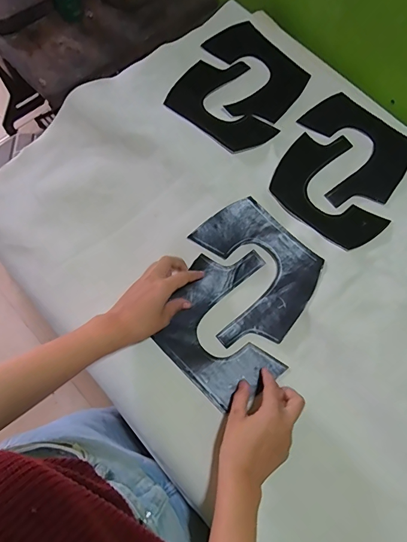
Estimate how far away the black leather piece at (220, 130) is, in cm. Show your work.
Opposite edges: (186, 72), (275, 135)
Real size ≈ 17.6 cm
Size in pixels = √((275 − 186)² + (135 − 72)²) = 109 px
Focal length ≈ 380 px
Depth = focal length × real size ÷ size in pixels = 380 × 17.6 ÷ 109 = 61.4 cm
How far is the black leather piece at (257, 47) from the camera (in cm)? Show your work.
Opposite edges: (206, 40), (286, 111)
Real size ≈ 17.9 cm
Size in pixels = √((286 − 206)² + (111 − 40)²) = 107 px
Depth = focal length × real size ÷ size in pixels = 380 × 17.9 ÷ 107 = 63.6 cm
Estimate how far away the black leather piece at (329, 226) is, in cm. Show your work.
Opposite edges: (290, 147), (378, 235)
Real size ≈ 18.6 cm
Size in pixels = √((378 − 290)² + (235 − 147)²) = 124 px
Depth = focal length × real size ÷ size in pixels = 380 × 18.6 ÷ 124 = 57.0 cm
